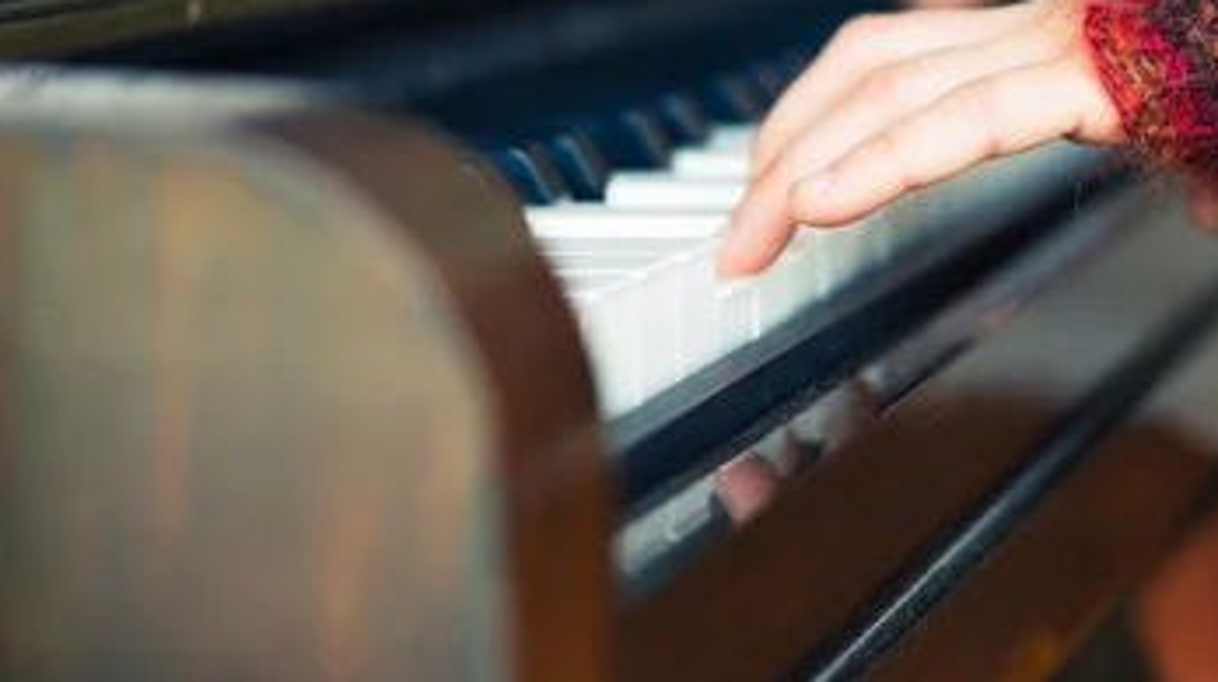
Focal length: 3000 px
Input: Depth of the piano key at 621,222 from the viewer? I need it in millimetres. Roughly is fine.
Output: 1166 millimeters
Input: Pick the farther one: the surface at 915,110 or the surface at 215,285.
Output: the surface at 915,110
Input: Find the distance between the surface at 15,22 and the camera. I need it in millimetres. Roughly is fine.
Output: 1162 millimeters
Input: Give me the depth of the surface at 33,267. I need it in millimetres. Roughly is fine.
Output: 885 millimeters
